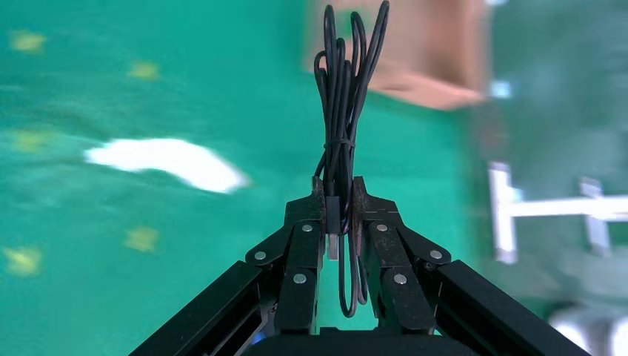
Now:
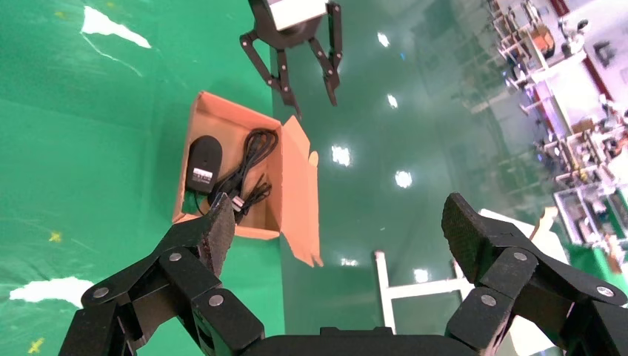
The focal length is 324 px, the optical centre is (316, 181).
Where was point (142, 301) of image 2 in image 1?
on the gripper
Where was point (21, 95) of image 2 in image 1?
out of view
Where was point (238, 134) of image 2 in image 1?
out of view
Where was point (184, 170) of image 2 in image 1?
out of view
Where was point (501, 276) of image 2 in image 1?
on the gripper
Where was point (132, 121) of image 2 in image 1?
out of view
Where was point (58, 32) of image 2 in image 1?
out of view
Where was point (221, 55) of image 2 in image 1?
out of view
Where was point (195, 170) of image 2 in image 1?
out of view
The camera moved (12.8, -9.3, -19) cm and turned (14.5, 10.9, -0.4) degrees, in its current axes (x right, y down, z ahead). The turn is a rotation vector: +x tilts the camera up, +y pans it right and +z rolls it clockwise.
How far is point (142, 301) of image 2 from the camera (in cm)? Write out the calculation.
Match in image 1: it moves with the camera, so can't triangulate
Estimated depth ≈ 9.1 cm
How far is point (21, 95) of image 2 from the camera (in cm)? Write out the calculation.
Match in image 1: out of view, so can't triangulate
Estimated depth ≈ 42.8 cm
